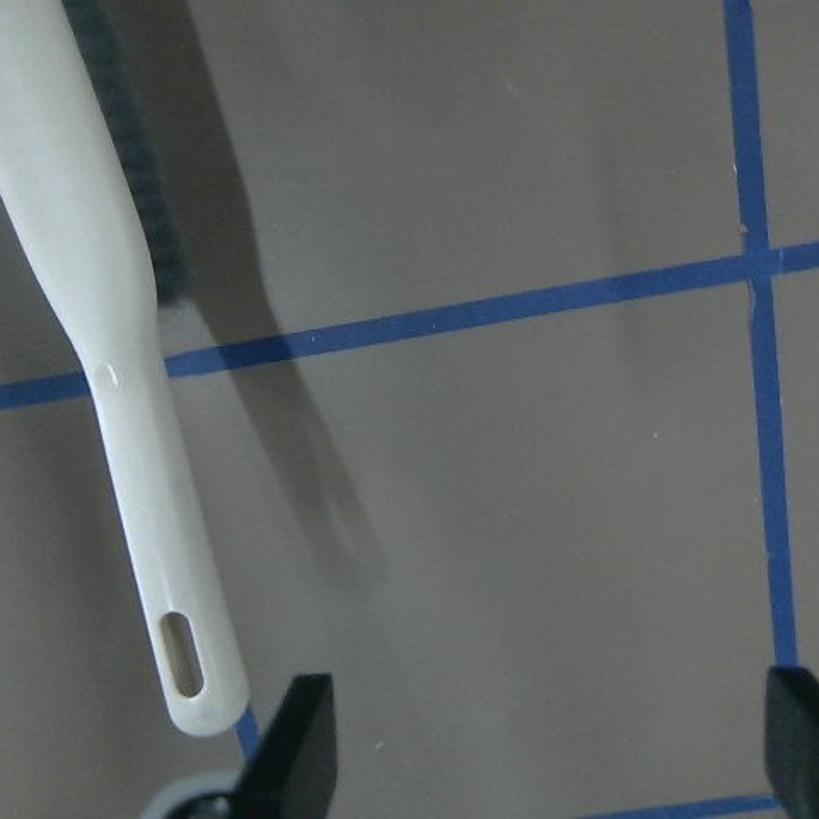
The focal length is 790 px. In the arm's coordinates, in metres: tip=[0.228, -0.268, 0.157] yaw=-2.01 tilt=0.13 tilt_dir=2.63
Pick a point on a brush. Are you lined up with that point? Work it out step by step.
Brush: pixel (12, 55)
Where the gripper would land: (522, 463)
Offset right in the picture ≈ -0.151 m
Offset up in the picture ≈ 0.146 m
Picture right, in the arm's axes = (cos(yaw), sin(yaw)) = (cos(-2.01), sin(-2.01)) = (-0.425, -0.905)
Picture up, in the arm's axes = (-sin(yaw), cos(yaw)) = (0.905, -0.425)
Move = offset right * picture right + offset up * picture up = -0.151 * (-0.425, -0.905) + 0.146 * (0.905, -0.425) = (0.196, 0.075) m
New position = tip + move = (0.228, -0.268) + (0.196, 0.075) = (0.424, -0.193) m
Distance to move = sqrt(0.196^2 + 0.075^2) = 0.210 m
Lined up (within 0.02 m)? 0.210 >= 0.02, so no
